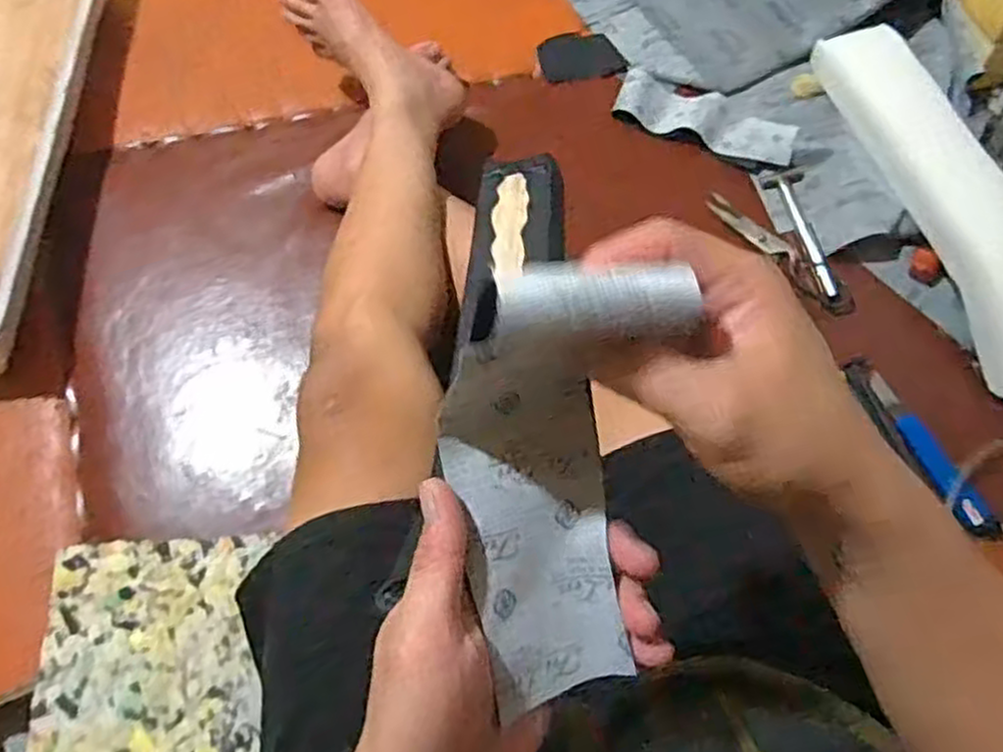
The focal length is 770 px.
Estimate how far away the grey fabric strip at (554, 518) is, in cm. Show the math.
Opposite edges: (593, 267), (506, 722)
True span ~ 19.2 cm
Span in the image = sqrt((593 - 506)**2 + (722 - 267)**2) = 463 px
Distance from the camera = focal length * true span / span in the image = 770 * 19.2 / 463 = 31.9 cm
